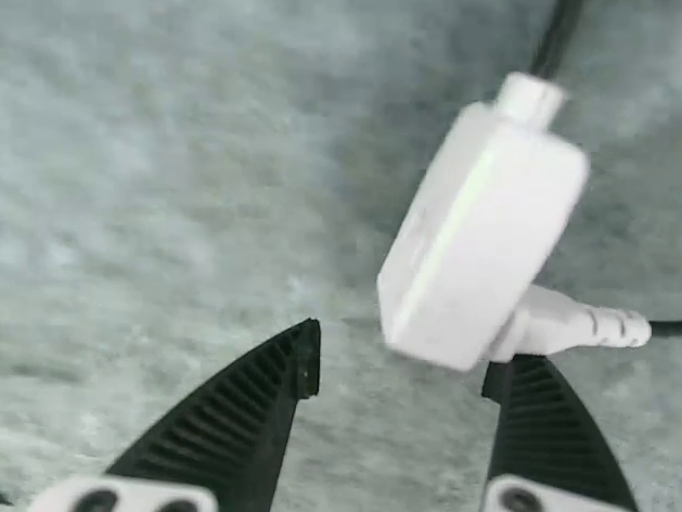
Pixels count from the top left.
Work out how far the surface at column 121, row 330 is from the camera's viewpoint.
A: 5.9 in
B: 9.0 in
A: 5.9 in
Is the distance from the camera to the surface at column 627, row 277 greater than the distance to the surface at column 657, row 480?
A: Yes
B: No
B: No
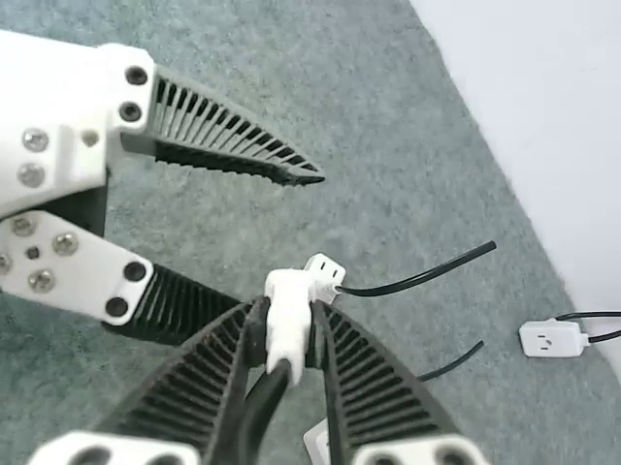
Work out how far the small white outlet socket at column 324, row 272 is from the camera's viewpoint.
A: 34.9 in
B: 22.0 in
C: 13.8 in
C: 13.8 in
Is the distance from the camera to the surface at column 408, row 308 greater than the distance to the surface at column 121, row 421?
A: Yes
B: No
A: Yes
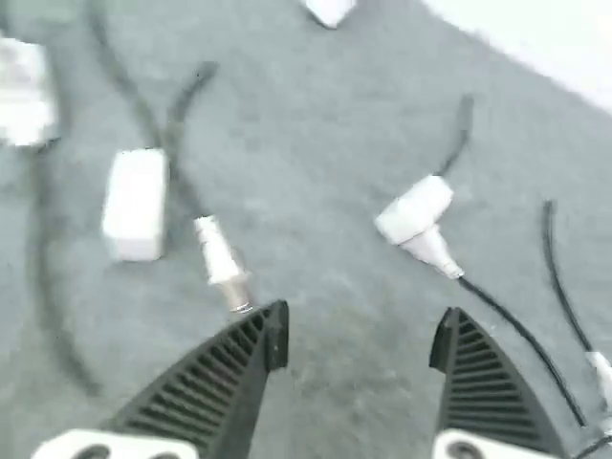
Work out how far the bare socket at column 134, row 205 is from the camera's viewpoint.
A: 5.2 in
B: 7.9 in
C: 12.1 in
B: 7.9 in
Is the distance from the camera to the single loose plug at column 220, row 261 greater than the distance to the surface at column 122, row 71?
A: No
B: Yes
A: No
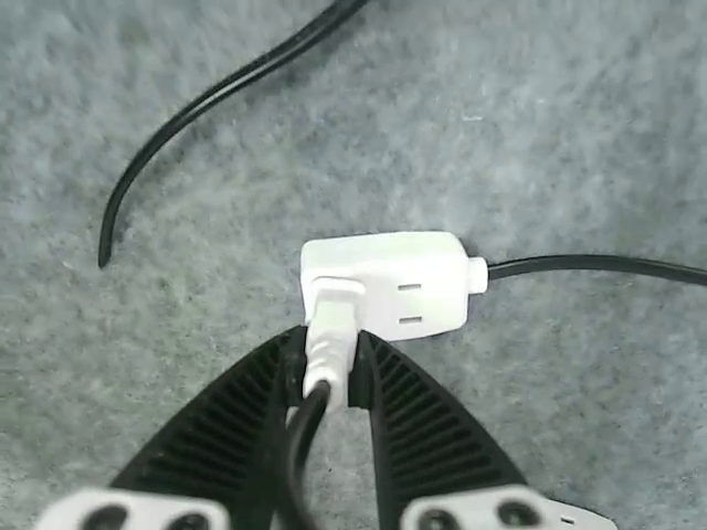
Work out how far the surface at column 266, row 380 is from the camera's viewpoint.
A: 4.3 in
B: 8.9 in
A: 4.3 in
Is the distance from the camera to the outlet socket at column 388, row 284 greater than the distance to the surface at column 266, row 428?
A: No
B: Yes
B: Yes
